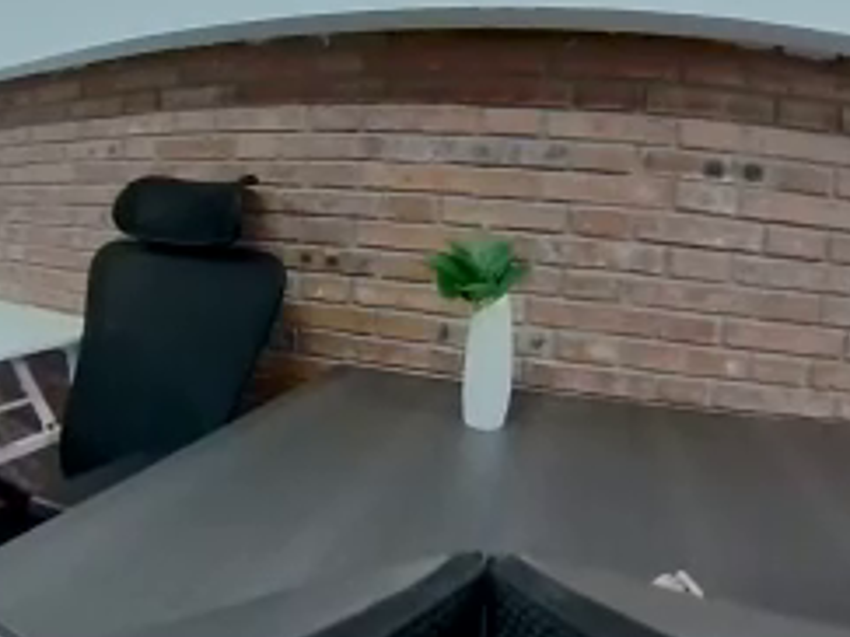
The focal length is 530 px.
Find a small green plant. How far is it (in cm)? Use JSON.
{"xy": [473, 274], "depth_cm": 74.8}
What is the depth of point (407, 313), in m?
1.044
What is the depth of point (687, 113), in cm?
89.3
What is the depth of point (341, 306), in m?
1.073
